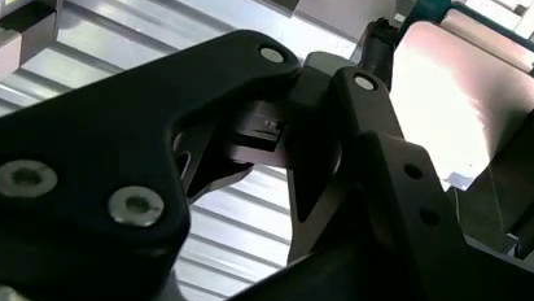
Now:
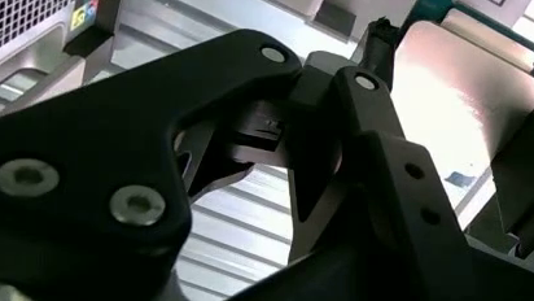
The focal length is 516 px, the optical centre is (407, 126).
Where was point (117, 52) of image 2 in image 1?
[63, 31]
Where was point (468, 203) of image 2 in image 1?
hidden
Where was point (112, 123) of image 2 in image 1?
on the gripper
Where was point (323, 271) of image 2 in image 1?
on the gripper
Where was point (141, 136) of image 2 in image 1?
on the gripper
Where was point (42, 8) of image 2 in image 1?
out of view
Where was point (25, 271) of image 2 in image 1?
on the gripper
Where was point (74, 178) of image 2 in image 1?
on the gripper
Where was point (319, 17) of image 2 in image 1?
out of view
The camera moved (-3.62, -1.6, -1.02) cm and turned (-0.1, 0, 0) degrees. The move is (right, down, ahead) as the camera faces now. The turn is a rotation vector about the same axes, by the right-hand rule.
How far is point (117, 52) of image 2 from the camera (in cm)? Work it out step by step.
Same point in image 1: (63, 31)
Lens distortion: small
Without the rotation = (63, 31) rotated by (0.1, 0, 0) degrees = (63, 30)
Parallax in x = 63 - 117 = -54 px
Pixels from centre = 63 - 407 = -344 px
Depth = (focal length * move right - pixels from centre * move ahead) / parallax = (516 * (-3.62) - (-344) * (-1.02)) / (-54) = (-1867.92 - 350.88) / (-54) = -2218.8 / (-54) = 41.1 cm
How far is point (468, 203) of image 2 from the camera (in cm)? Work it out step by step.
Same point in image 1: hidden, so can't triangulate
Depth by eye ≈ 48.8 cm
